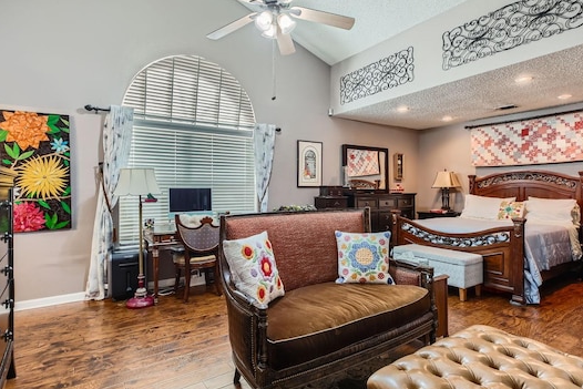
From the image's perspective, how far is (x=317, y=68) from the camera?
17.6 feet

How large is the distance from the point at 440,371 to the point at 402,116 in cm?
475

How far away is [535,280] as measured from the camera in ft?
11.2

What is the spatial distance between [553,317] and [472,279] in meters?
0.70

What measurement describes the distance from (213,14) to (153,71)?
1.15 m

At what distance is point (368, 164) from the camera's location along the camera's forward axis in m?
6.00

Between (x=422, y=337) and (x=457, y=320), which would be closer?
(x=422, y=337)

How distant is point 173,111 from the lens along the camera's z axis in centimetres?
421

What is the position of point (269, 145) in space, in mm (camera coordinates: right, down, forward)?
(-313, -712, 4765)

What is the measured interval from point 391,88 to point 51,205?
14.0 feet

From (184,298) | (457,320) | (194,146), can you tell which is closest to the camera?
(457,320)

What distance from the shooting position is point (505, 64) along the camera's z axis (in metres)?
3.23

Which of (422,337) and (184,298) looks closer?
(422,337)

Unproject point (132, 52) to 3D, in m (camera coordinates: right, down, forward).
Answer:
(-1.89, -1.69, 3.86)

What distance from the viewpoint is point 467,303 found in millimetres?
3496

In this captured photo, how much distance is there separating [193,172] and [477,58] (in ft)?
11.7

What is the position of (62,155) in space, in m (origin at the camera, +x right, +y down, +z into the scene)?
(-2.43, -0.42, 3.49)

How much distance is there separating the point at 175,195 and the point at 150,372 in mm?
2147

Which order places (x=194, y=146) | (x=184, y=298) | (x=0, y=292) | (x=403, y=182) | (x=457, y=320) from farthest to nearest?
(x=403, y=182) > (x=194, y=146) > (x=184, y=298) > (x=457, y=320) > (x=0, y=292)

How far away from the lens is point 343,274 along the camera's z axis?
97.6 inches

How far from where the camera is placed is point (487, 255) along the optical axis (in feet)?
12.1

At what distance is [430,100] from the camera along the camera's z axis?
4.45m

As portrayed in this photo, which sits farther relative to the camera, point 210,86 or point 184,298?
point 210,86
